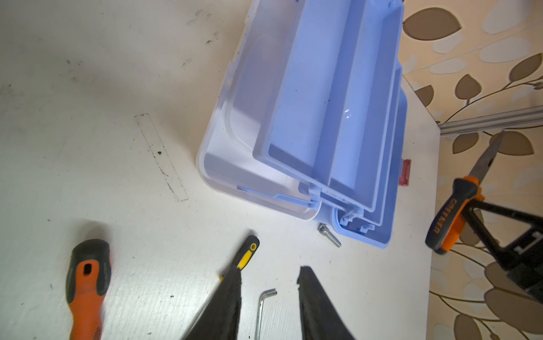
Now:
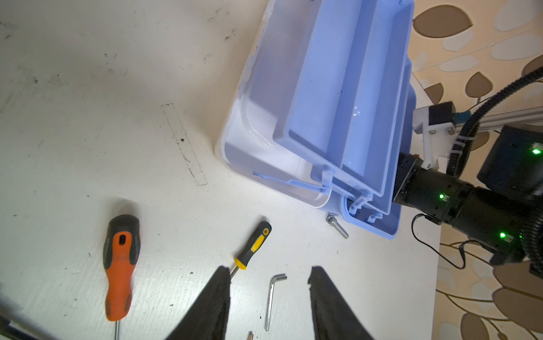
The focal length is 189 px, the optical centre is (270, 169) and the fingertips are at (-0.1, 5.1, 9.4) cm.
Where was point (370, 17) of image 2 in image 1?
[359, 22]
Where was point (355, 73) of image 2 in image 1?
[344, 81]
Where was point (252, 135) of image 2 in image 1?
[238, 145]
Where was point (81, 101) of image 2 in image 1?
[40, 114]
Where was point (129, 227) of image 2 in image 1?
[96, 254]
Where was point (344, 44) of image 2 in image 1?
[331, 49]
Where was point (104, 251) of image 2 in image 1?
[67, 283]
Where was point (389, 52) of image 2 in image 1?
[379, 57]
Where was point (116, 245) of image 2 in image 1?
[80, 275]
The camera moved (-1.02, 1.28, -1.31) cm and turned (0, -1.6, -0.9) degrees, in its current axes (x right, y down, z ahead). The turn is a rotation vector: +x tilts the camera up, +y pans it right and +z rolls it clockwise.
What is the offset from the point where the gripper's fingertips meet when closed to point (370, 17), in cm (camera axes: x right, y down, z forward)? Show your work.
Match in image 1: (359, 22)
Lens distortion: small
Without the rotation = (359, 22) rotated by (0, 1.6, 0.9) degrees = (368, 21)
Parallax in y = 21 - 17 = 4 px, too small to triangulate
Depth by eye ~ 18.7 cm
Right of the camera ~ 9.9 cm
Down from the camera ~ -14.0 cm
Offset = (right, down, depth) - fingertips = (9.9, -14.0, 18.7) - (-0.1, 5.1, 9.4) = (10.0, -19.1, 9.3) cm
Between the fingers? no
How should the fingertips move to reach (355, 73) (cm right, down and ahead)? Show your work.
Match in image 1: (344, 81)
Lens distortion: small
Without the rotation = (344, 81) rotated by (0, 1.6, 0.9) degrees = (352, 81)
Parallax in y = 81 - 73 = 8 px, too small to triangulate
Depth by eye ~ 17.7 cm
Right of the camera ~ 8.0 cm
Down from the camera ~ -8.4 cm
Offset = (right, down, depth) - fingertips = (8.0, -8.4, 17.7) - (-0.1, 5.1, 9.4) = (8.1, -13.5, 8.3) cm
Between the fingers? no
